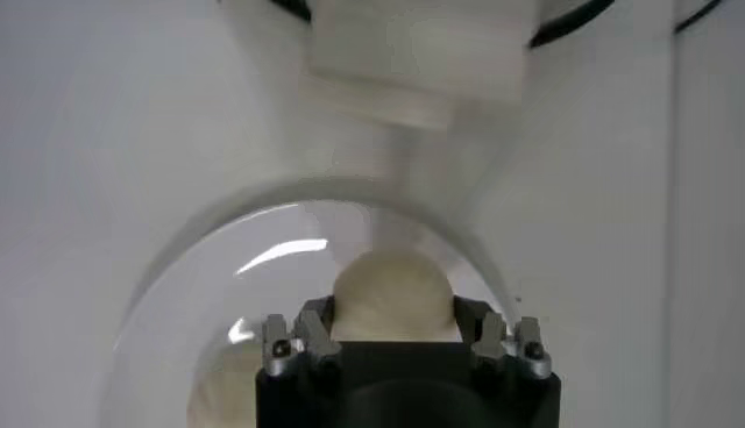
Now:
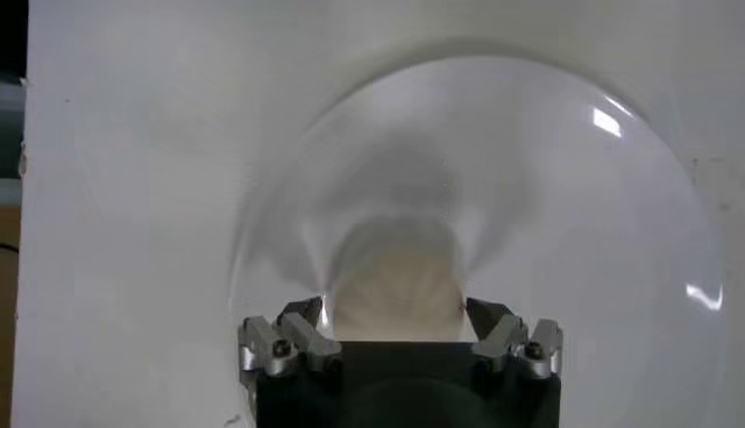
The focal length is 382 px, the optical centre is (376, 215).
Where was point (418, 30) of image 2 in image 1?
[287, 175]
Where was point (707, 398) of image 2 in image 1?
out of view
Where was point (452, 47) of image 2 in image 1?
[312, 189]
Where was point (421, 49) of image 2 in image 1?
[288, 189]
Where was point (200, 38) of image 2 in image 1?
[120, 171]
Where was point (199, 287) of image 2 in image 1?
[94, 359]
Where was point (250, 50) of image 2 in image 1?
[157, 182]
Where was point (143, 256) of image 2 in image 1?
[52, 332]
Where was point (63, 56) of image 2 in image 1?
[11, 177]
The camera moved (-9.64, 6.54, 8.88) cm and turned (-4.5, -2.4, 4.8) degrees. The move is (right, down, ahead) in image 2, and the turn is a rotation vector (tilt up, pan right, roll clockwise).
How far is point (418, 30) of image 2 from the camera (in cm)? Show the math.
Match in image 1: (287, 175)
Lens distortion: small
Corrected for the turn = (287, 175) rotated by (4.5, 2.4, -4.8) degrees = (299, 152)
Parallax in y = 152 - 30 = 122 px
Pixels from centre = 152 - 215 = -63 px
Depth = (focal length × move down - pixels from centre × move ahead) / parallax = (382 × 6.54 - (-63) × 8.88) / 122 = (2498.28 - (-559.44)) / 122 = 3057.72 / 122 = 25.1 cm
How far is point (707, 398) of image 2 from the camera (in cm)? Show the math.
Match in image 1: out of view, so can't triangulate
Depth by eye ≈ 27.3 cm
